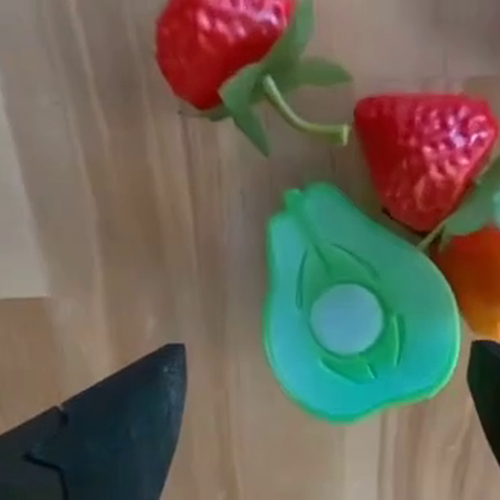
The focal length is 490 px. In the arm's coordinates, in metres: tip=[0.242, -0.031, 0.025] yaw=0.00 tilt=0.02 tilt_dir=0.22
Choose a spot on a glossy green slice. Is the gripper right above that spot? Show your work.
Glossy green slice: at (360, 311)
Where the gripper would land: (333, 337)
Gap right in the image ≈ 0.007 m
Gap up in the image ≈ 0.006 m
Image right, in the arm's axes = (cos(yaw), sin(yaw)) = (cos(0.00), sin(0.00)) = (1.000, 0.000)
Image up, in the arm's axes = (-sin(yaw), cos(yaw)) = (0.000, 1.000)
Move = gap right × image right + gap up × image up = 0.007 × (1.000, 0.000) + 0.006 × (0.000, 1.000) = (0.007, 0.006) m
Target = tip + move = (0.242, -0.031) + (0.007, 0.006) = (0.249, -0.025) m
Length of the move = √(0.007² + 0.006²) = 0.009 m
Lined up (within 0.02 m)? 0.009 < 0.02, so yes
